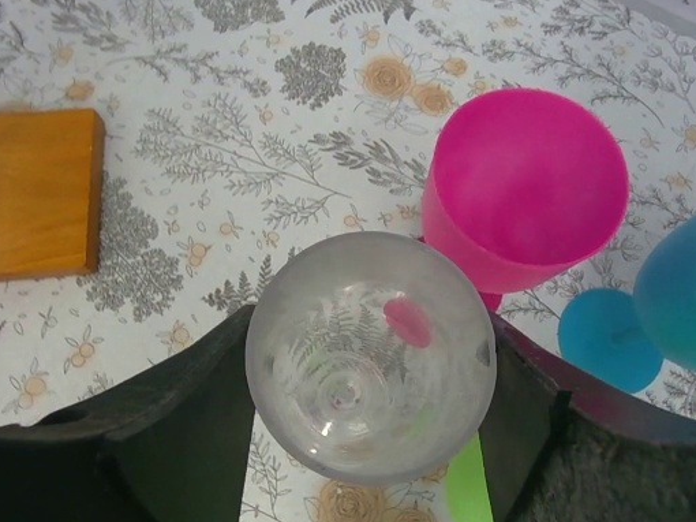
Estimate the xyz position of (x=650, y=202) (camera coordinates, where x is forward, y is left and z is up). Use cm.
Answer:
(39.9, -23.3, 4.5)

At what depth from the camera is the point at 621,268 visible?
0.382 meters

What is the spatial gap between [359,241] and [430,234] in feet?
0.438

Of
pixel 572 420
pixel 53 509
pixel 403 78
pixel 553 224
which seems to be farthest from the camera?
pixel 403 78

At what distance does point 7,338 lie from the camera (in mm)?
357

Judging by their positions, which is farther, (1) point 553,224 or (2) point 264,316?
(1) point 553,224

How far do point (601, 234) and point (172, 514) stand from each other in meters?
0.194

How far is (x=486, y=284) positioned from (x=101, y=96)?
1.103 ft

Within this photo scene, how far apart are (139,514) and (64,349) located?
0.324 meters

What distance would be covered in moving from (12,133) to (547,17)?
43.3 cm

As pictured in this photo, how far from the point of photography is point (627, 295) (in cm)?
37.4

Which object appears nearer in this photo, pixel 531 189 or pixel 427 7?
pixel 531 189

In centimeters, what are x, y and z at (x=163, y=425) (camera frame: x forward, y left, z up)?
(8.1, 2.7, -2.4)

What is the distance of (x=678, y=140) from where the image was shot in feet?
1.369

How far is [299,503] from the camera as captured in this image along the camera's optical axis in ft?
1.081

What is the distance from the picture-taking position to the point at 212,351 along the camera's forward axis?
0.363 feet

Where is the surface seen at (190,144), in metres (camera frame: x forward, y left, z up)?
(0.404, 0.118, 0.088)

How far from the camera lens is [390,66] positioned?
16.98 inches

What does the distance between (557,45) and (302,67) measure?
217 millimetres

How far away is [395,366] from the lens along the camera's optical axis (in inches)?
4.74

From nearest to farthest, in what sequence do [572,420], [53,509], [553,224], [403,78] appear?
[53,509] < [572,420] < [553,224] < [403,78]

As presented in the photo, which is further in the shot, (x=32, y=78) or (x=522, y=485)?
(x=32, y=78)

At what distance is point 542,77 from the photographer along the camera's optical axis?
1.418ft
